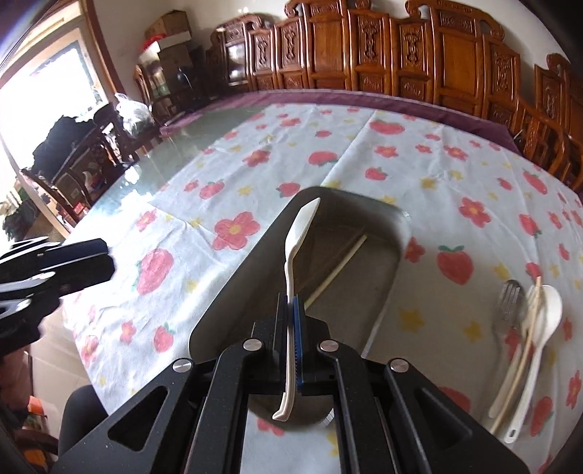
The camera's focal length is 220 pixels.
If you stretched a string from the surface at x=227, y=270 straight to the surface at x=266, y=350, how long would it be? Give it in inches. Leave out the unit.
7.4
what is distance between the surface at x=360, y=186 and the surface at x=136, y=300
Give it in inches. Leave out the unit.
14.0
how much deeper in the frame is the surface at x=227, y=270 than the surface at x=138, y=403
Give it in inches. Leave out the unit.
8.3
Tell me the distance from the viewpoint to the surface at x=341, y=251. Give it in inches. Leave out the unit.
9.5
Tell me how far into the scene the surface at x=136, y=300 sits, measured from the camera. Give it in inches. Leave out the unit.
10.0
